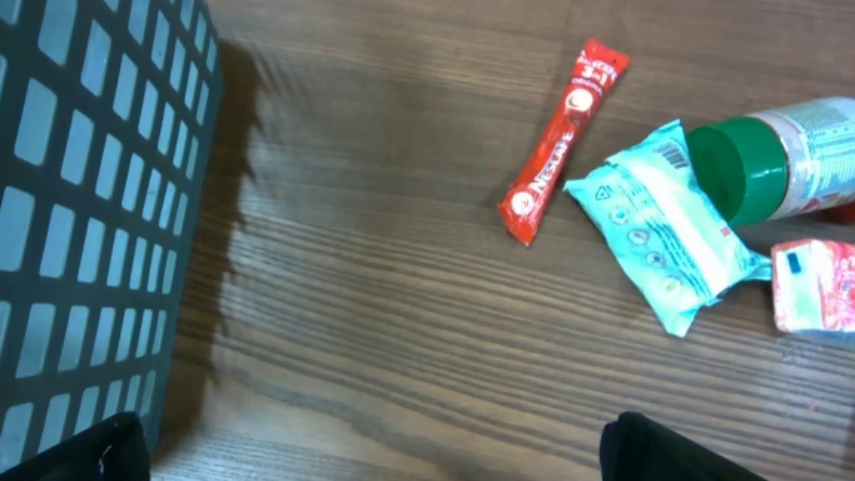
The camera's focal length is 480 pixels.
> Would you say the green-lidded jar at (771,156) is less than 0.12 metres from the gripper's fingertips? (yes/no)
No.
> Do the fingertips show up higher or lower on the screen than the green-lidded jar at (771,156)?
Lower.
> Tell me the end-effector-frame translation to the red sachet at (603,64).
0.156 metres right; 0.053 metres up; 0.293 metres forward.
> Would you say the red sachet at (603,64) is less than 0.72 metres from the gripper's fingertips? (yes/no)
Yes.
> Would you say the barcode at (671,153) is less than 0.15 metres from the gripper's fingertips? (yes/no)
No.
